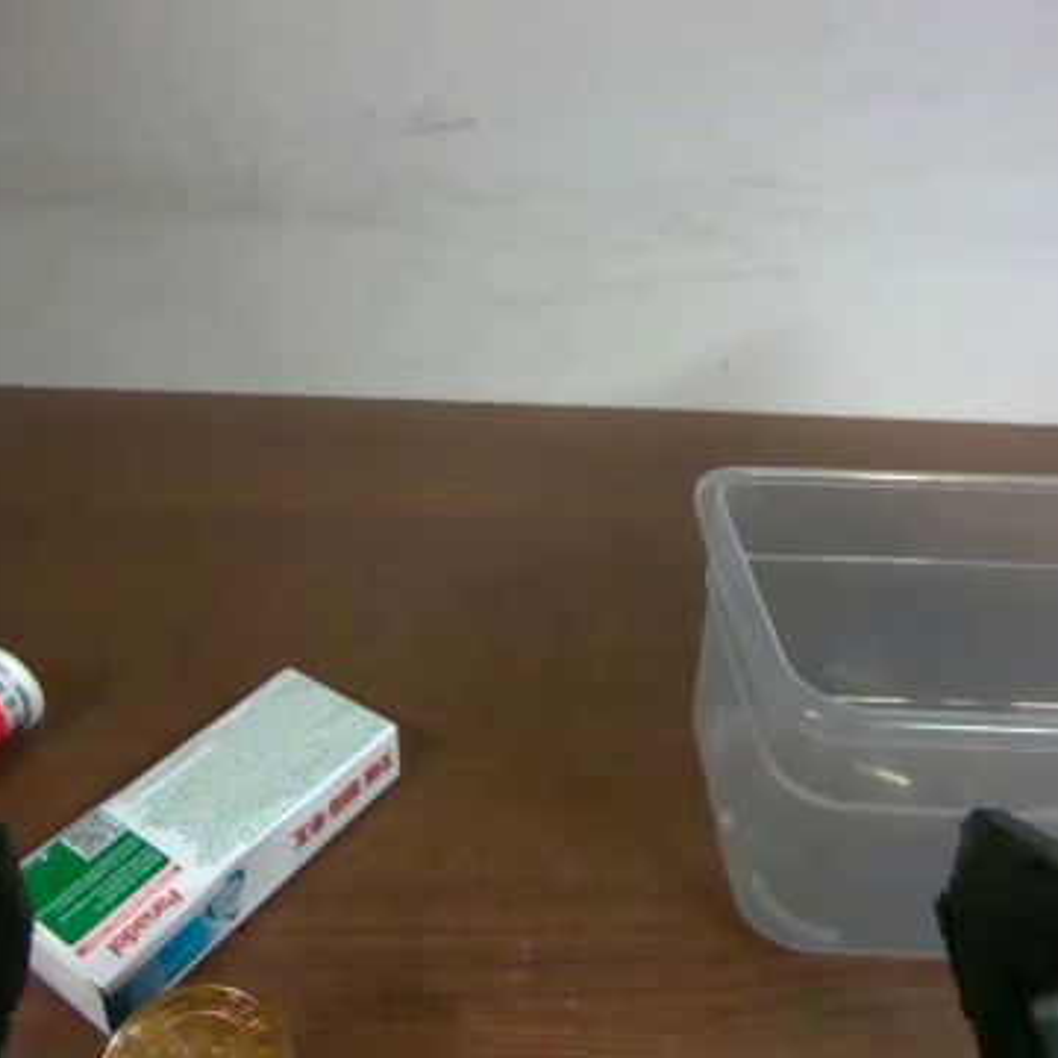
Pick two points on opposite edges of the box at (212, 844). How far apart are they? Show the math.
Actual size ≈ 5.4 cm
Edge pixels: (154, 767), (258, 905)
Apparent size = sqrt((258 - 154)^2 + (905 - 767)^2) = 173 px
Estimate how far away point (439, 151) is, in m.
0.561
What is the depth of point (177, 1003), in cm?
20.8
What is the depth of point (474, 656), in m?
0.402
